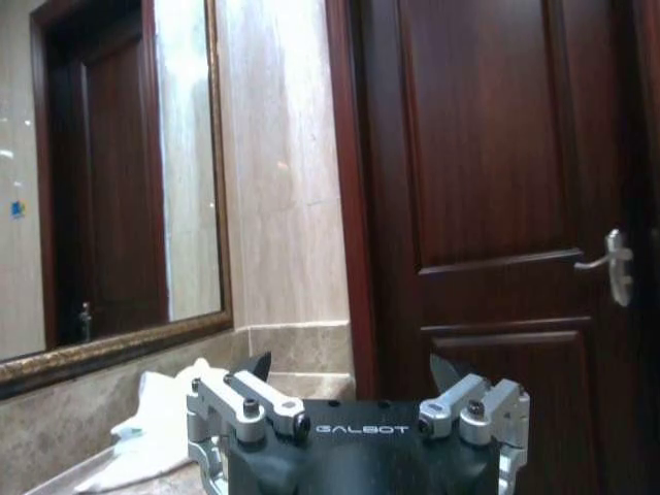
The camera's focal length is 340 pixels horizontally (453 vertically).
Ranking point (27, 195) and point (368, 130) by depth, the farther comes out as point (27, 195).
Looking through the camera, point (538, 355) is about 95.2 cm away.
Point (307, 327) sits 108.7 cm from the camera.
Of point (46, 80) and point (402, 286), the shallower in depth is point (402, 286).
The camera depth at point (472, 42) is 102.5 cm.
